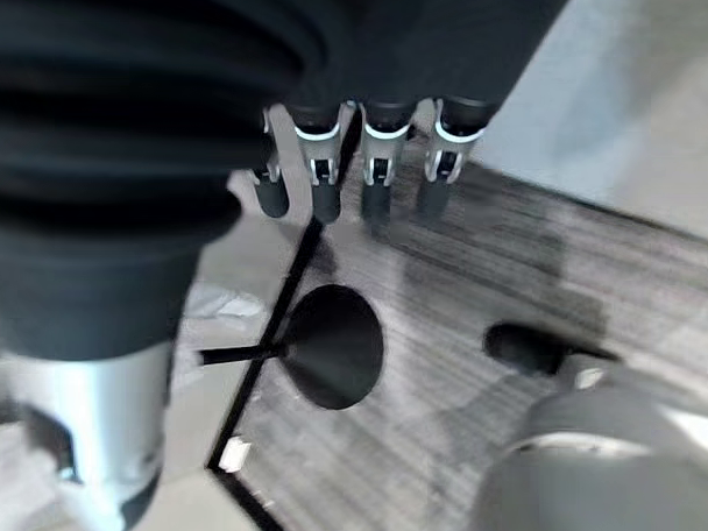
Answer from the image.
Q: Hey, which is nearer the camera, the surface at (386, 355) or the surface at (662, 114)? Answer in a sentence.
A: The surface at (662, 114) is the nearer one.
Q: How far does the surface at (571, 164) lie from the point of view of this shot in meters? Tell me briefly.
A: 0.422 m.
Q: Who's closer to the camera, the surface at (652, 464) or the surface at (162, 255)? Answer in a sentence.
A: The nearer one is the surface at (162, 255).
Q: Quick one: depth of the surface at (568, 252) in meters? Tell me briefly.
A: Estimated at 0.602 m.
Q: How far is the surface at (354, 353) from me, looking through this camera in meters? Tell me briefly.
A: Estimated at 0.764 m.
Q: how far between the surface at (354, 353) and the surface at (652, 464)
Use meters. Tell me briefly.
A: Estimated: 0.584 m.
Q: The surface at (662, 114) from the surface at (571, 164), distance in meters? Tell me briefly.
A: approx 0.150 m
